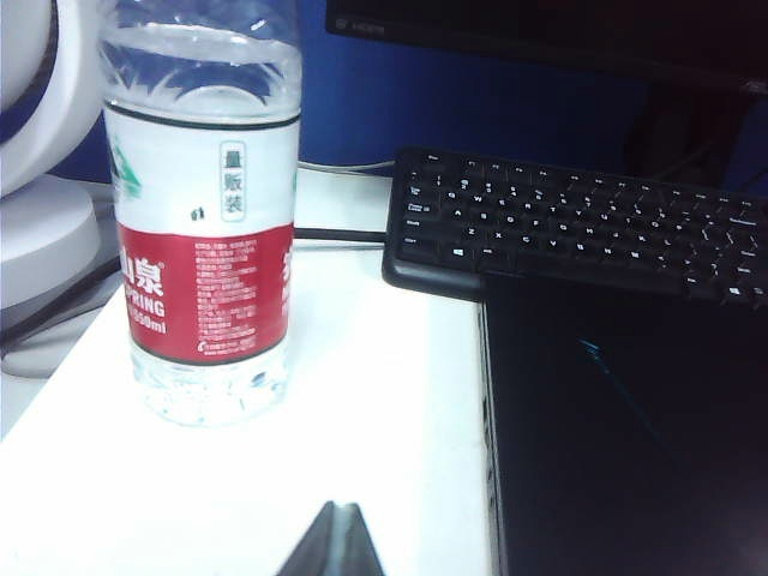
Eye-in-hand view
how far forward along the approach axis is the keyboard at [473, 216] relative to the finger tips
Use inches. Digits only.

11.8

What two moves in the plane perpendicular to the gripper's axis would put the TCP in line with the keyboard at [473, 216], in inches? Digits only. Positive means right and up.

[2.5, -2.5]

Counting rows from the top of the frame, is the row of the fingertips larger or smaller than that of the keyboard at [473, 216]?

larger

